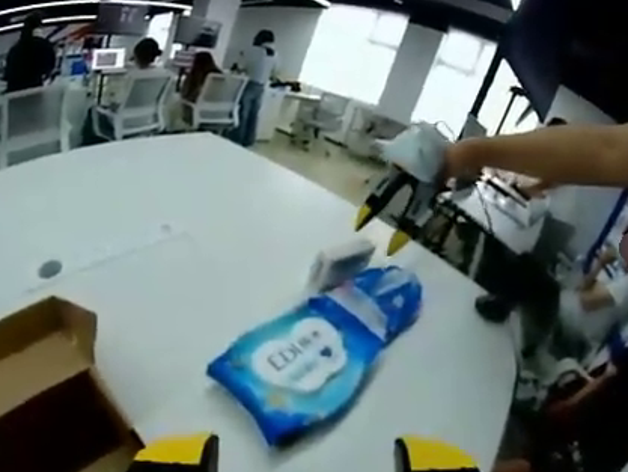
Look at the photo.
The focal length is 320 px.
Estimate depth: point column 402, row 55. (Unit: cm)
The camera is 403.7 centimeters from point column 402, row 55.
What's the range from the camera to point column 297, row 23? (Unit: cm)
Estimated at 461.0 centimeters.
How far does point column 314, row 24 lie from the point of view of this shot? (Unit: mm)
Estimated at 4505 millimeters.
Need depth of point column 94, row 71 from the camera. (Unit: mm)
It's about 2168 millimeters away.
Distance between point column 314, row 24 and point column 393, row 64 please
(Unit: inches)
Looks like 61.0 inches.
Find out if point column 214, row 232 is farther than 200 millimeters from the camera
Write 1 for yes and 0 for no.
1
